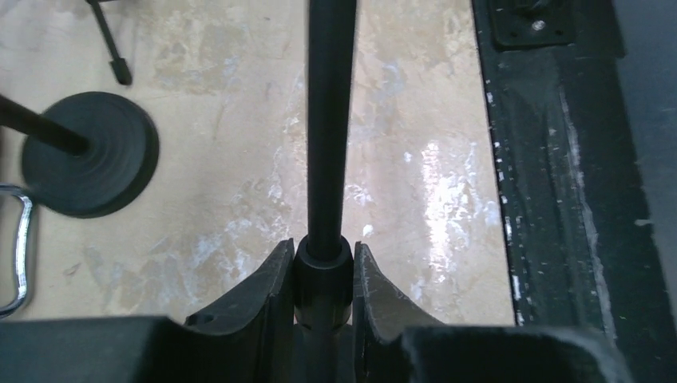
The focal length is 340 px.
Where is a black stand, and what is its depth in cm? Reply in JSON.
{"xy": [90, 155], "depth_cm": 27.6}
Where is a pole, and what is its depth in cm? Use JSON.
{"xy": [20, 119], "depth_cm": 22.1}
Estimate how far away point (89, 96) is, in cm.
29.3
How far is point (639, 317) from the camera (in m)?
0.25
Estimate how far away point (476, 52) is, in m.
0.31
